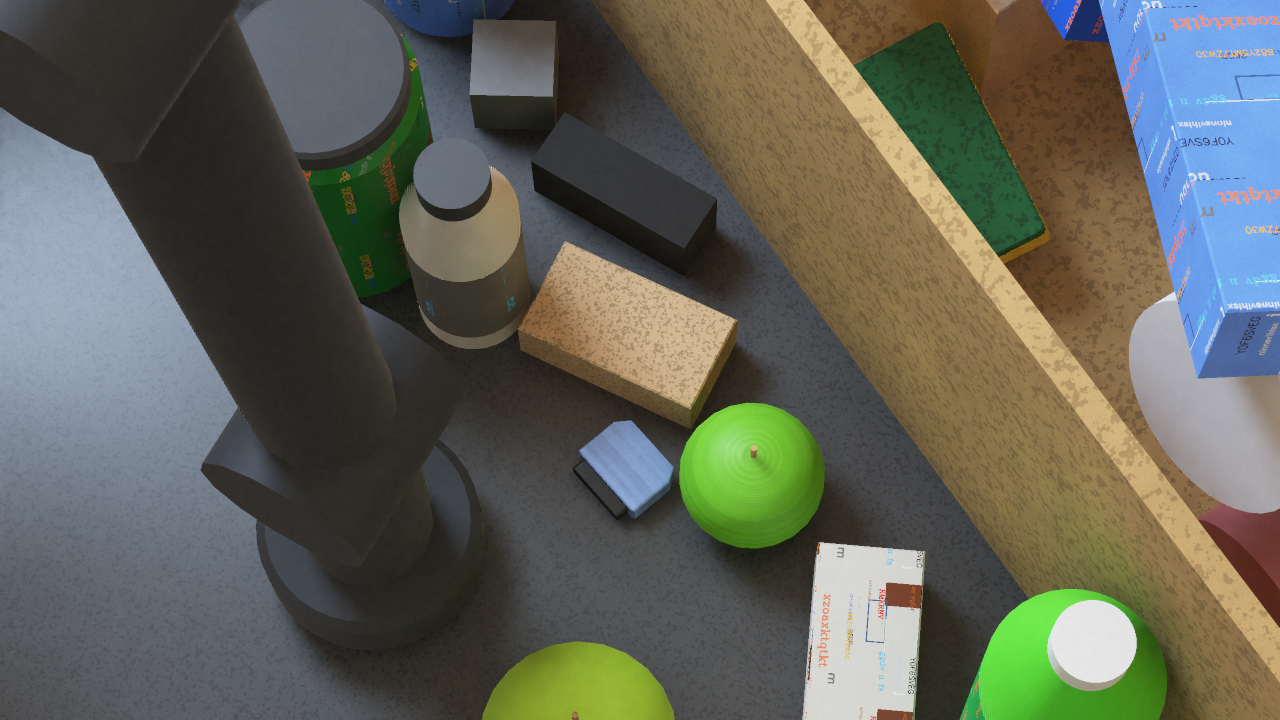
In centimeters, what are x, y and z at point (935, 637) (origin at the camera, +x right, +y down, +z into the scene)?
(12.3, 11.5, 127.7)

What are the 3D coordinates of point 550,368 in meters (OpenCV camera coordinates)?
(-0.038, 0.004, 1.318)

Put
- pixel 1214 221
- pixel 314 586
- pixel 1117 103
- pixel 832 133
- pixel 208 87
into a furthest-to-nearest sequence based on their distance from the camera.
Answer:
pixel 1117 103
pixel 314 586
pixel 832 133
pixel 1214 221
pixel 208 87

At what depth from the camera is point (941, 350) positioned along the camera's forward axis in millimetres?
1186

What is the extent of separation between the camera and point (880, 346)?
1.265m

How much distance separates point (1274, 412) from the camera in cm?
110.4

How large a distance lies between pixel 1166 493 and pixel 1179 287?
8.0 cm

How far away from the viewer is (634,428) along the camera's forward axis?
1.297 metres

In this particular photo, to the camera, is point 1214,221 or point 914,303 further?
point 914,303

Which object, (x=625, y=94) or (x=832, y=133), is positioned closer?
(x=832, y=133)

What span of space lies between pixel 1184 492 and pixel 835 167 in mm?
234

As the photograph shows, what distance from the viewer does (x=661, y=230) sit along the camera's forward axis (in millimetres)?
1302

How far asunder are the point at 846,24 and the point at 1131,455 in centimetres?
35.5

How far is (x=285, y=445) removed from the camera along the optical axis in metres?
1.083

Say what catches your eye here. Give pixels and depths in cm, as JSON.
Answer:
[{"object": "plug", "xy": [624, 470], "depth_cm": 129.0}, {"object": "block", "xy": [624, 194], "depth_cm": 130.8}]

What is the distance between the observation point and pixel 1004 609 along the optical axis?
1280mm

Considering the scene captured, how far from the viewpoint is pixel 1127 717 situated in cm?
111.8

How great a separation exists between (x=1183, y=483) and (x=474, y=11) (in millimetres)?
367
